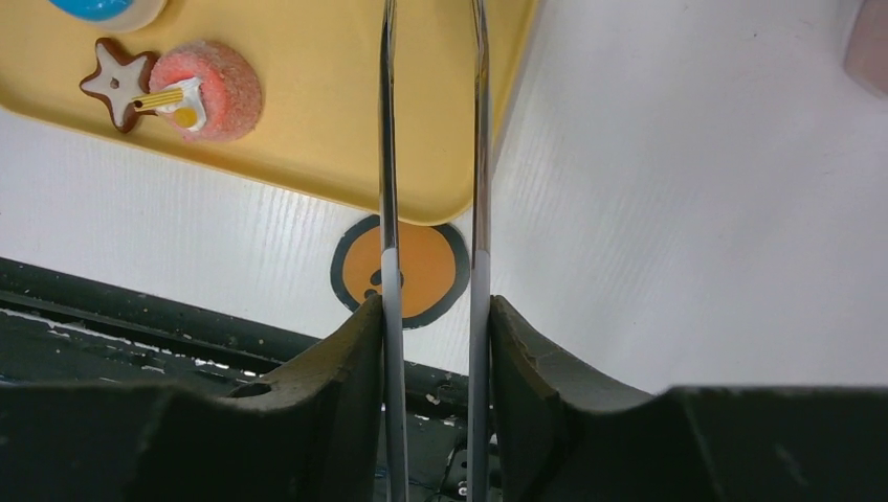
If you covered the left half of this photo with your hand, would most of the pink sweet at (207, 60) still be visible?
a) no
b) yes
a
To move the pink sweet closer to the middle of the picture, which way would it have to go, right or left?
a) right
b) left
a
